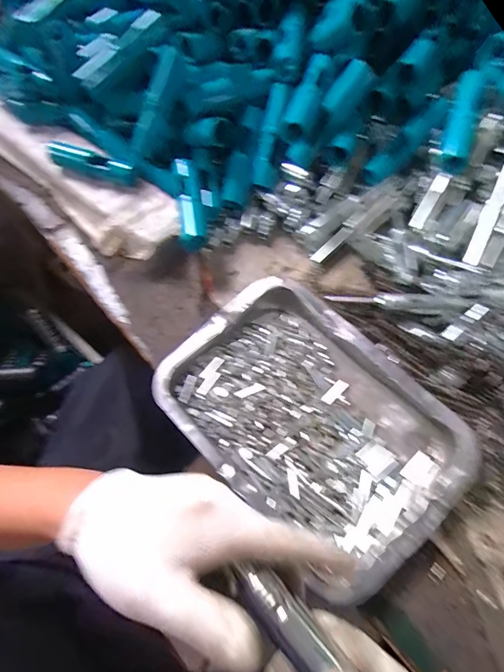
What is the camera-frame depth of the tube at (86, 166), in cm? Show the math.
Opposite edges: (47, 150), (137, 177)
Physical size across the view ≈ 12.5 cm
Size in the image = sqrt((137 - 47)^2 + (177 - 150)^2) = 94 px
Focal length ≈ 370 px
Distance from the camera = focal length * physical size / size in the image = 370 * 12.5 / 94 = 49.2 cm
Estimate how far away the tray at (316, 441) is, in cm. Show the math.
Opposite edges: (204, 324), (425, 543)
Physical size across the view ≈ 28.5 cm
Size in the image = sqrt((425 - 204)^2 + (543 - 324)^2) = 311 px
Distance from the camera = focal length * physical size / size in the image = 370 * 28.5 / 311 = 33.9 cm
